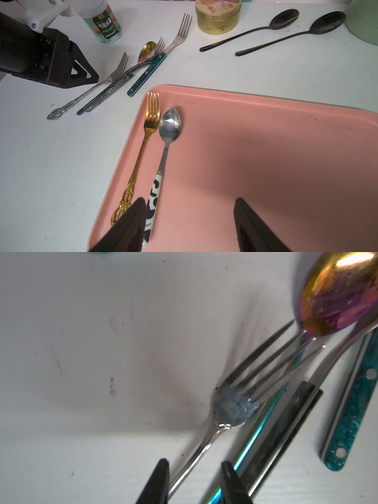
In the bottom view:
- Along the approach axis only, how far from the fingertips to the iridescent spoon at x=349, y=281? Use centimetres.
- 3.9 centimetres.
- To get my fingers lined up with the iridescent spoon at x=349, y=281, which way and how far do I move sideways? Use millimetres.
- Right: 78 millimetres.
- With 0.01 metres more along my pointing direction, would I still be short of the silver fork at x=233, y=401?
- Yes.
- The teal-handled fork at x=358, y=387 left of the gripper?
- No.
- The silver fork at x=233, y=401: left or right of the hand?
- Right.
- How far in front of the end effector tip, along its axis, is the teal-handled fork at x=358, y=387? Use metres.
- 0.028 metres.
